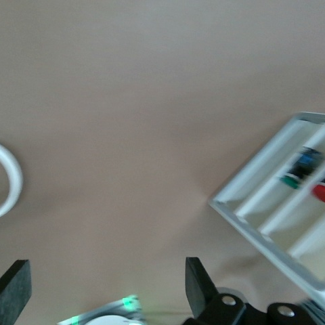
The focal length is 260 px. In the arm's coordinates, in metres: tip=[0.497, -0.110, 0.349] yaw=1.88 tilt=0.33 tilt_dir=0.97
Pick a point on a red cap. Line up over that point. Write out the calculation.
Red cap: at (322, 194)
Spot straight below the gripper: (81, 137)
Offset right in the picture ~ 0.382 m
Offset up in the picture ~ -0.083 m
Picture right, in the arm's axes = (cos(yaw), sin(yaw)) = (cos(1.88), sin(1.88)) = (-0.304, 0.953)
Picture up, in the arm's axes = (-sin(yaw), cos(yaw)) = (-0.953, -0.304)
Move = offset right * picture right + offset up * picture up = 0.382 * (-0.304, 0.953) + (-0.083) * (-0.953, -0.304) = (-0.037, 0.389) m
New position = tip + move = (0.497, -0.110) + (-0.037, 0.389) = (0.460, 0.279) m
Distance to move = sqrt((-0.037)**2 + 0.389**2) = 0.391 m
Lined up to begin with (within 0.02 m)? 0.391 >= 0.02, so no
